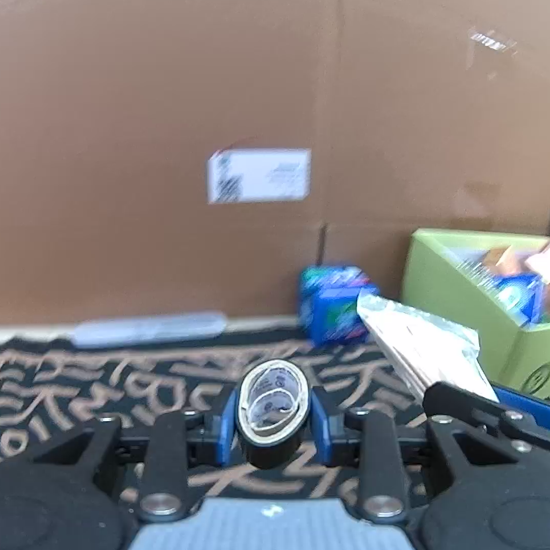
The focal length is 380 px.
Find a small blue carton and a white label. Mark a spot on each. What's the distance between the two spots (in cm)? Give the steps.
Small blue carton: pixel (328, 291), depth ≈ 30.9 cm
White label: pixel (240, 176), depth ≈ 29.5 cm
Difference across the image ≈ 11.9 cm
Depth difference = 30.9 - 29.5 = 1.4 cm
Total distance = sqrt(difference across the image^2 + depth difference^2) = sqrt(11.9^2 + 1.4^2) = 12.0 cm
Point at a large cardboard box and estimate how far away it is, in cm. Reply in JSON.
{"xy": [47, 121], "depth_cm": 23.4}
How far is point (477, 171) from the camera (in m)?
0.337
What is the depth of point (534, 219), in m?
0.389
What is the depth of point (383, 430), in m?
0.091
